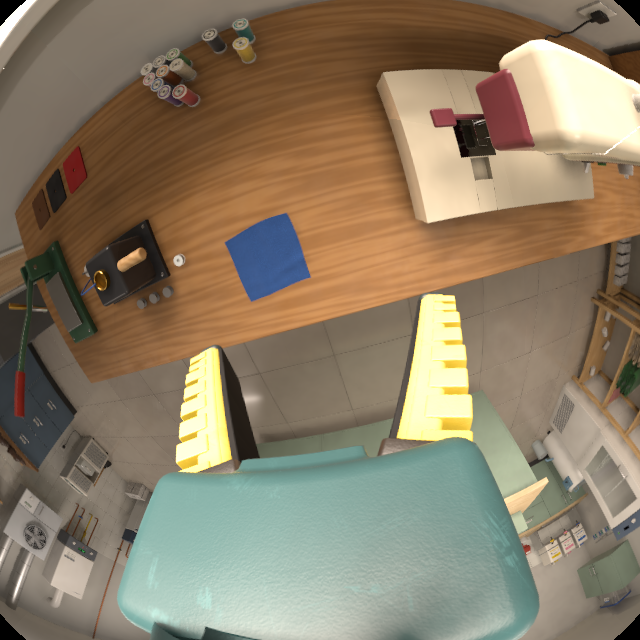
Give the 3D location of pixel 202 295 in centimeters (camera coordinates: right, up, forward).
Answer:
(-22.2, 4.6, 46.0)

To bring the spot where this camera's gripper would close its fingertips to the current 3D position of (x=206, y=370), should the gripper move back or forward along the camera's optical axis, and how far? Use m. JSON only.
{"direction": "back", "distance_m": 0.025}

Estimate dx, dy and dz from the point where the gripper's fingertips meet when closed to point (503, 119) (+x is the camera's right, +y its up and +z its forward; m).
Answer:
(0.193, 0.224, 0.029)

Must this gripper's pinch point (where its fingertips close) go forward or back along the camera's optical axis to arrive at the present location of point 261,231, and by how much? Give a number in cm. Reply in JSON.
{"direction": "forward", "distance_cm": 26.7}

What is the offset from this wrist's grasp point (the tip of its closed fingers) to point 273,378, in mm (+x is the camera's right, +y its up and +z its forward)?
(-275, -333, 1365)

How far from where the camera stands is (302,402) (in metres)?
1.591

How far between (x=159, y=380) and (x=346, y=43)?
1936 millimetres

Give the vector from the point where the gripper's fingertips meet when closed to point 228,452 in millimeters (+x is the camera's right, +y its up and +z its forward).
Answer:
(-29, -28, -70)

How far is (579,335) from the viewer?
4.565ft

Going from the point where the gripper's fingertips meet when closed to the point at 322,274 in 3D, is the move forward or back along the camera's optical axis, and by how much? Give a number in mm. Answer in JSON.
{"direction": "forward", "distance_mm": 304}

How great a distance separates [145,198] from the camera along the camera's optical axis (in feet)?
1.220

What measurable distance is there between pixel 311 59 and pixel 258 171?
0.727 ft

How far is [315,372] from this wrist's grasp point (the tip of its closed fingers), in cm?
137.3

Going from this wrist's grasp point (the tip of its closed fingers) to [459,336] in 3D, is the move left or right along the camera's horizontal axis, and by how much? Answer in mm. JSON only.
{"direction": "right", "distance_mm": 50}

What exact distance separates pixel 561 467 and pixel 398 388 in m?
2.320

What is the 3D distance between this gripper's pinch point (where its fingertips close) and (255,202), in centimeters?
33.7

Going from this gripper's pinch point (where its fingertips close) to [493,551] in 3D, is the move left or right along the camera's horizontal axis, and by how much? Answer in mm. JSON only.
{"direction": "right", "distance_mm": 25}

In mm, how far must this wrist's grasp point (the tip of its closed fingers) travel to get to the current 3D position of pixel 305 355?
1305

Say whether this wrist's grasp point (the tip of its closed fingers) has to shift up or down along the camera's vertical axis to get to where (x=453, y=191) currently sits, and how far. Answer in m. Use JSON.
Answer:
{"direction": "up", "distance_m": 0.202}

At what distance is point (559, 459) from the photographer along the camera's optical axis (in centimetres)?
164.5
